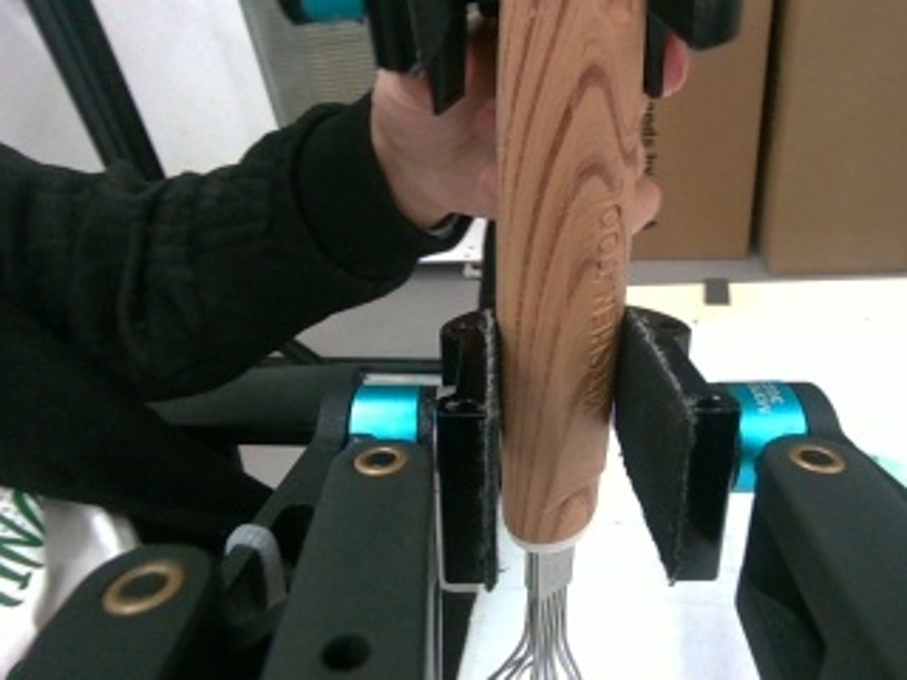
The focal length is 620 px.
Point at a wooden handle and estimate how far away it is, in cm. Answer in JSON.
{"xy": [573, 41], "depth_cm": 8.2}
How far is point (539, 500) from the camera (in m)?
0.122
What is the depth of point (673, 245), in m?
1.890
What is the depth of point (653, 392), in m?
0.087
